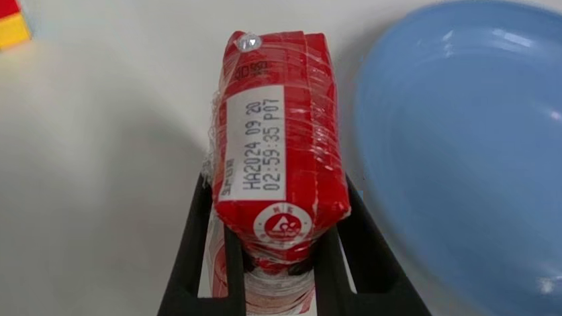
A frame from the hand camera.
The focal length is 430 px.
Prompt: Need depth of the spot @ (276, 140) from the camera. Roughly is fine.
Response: Looks like 9 centimeters.

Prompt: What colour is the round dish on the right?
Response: Blue

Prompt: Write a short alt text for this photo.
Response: A gripper holds a wrapped package with a printed date code beside a round dish on a pale surface.

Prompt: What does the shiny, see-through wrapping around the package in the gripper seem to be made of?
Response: Clear plastic

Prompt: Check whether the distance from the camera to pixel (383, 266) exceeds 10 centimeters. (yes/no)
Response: No.

